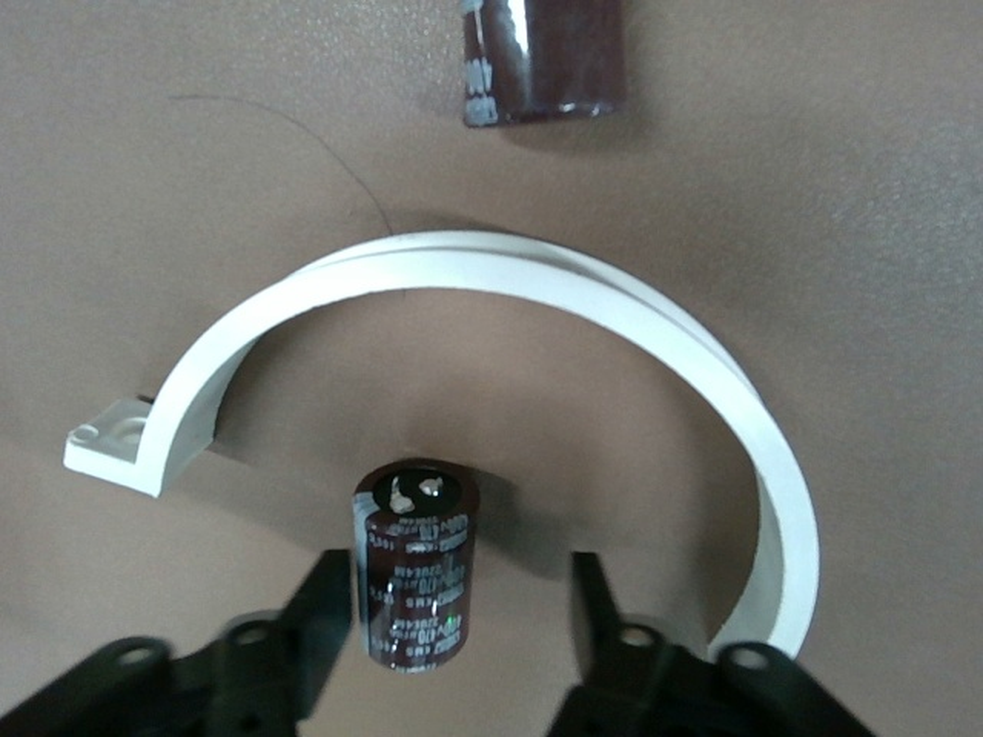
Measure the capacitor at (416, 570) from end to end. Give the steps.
Real span ≈ 5.3 cm
Opposite edges: (416, 459), (416, 671)
Span in pixels = 671 - 459 = 212 px
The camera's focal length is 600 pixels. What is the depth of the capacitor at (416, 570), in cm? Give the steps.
Depth = focal length × real span / span in pixels = 600 × 5.3 / 212 = 15.0 cm
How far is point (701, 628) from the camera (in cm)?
16.8
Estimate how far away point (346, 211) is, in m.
0.133
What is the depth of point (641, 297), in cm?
12.4
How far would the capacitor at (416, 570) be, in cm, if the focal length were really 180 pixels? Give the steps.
Depth = focal length × real span / span in pixels = 180 × 5.3 / 212 = 4.5 cm
